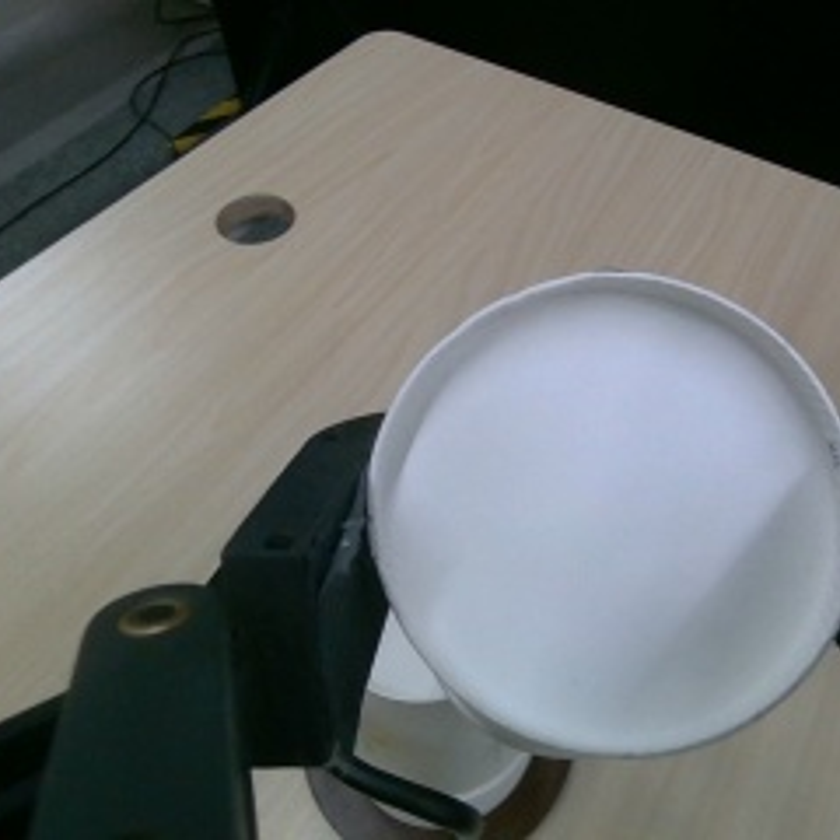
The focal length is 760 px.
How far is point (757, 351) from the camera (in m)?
0.088
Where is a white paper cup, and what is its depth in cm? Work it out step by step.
Location: (614, 481)
Edge pixels: (614, 274), (614, 754)
Size in the image = 754 − 274 = 480 px
Real size ≈ 5.2 cm
Depth = focal length × real size / size in the image = 760 × 5.2 / 480 = 8.2 cm
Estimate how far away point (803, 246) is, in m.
0.496
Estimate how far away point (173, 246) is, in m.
0.462
